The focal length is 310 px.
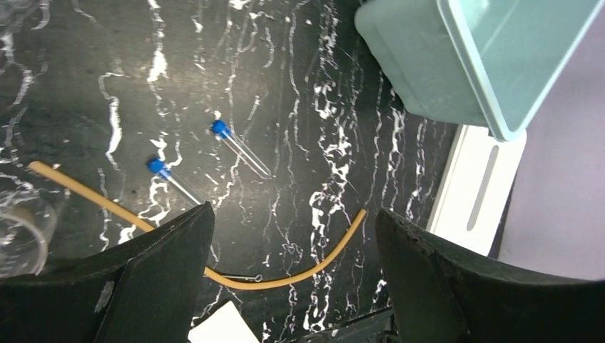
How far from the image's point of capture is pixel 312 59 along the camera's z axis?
0.35m

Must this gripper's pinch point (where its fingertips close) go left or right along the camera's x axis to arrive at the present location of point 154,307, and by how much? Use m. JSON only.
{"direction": "left", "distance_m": 0.039}

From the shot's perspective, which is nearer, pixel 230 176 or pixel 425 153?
pixel 230 176

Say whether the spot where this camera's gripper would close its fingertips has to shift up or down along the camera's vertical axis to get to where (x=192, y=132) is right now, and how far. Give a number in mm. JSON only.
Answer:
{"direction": "up", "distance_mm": 59}

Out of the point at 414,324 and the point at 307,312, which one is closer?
the point at 414,324

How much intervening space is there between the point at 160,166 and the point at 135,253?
0.710ft

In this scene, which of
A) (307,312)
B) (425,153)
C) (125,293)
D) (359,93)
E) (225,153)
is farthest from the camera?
(425,153)

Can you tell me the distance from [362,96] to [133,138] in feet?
0.90

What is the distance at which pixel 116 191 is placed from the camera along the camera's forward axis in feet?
0.92

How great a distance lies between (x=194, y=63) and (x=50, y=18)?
4.29 inches

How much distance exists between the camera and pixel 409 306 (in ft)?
0.34

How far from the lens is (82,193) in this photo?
0.860ft

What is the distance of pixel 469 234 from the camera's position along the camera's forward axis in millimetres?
585

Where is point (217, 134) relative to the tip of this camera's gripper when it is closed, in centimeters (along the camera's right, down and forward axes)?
(-7.9, -5.8, 16.6)

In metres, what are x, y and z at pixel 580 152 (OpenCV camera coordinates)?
(0.556, -0.043, 0.598)

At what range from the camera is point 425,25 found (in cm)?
28.2

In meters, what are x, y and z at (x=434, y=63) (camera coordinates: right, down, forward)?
(0.142, -0.114, 0.316)

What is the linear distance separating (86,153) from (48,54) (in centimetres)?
8.0

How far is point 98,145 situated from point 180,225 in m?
0.20

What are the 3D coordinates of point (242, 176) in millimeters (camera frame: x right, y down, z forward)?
(-60, 3, 340)

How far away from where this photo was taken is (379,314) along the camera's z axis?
0.52 m

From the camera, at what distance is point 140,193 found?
290mm

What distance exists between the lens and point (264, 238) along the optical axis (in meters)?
0.37

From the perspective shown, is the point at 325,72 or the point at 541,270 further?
the point at 541,270

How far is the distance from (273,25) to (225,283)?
0.28 m

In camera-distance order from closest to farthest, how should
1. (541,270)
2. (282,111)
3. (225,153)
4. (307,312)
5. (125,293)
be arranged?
(125,293) < (225,153) < (282,111) < (307,312) < (541,270)

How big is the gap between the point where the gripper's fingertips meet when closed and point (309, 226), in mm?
258
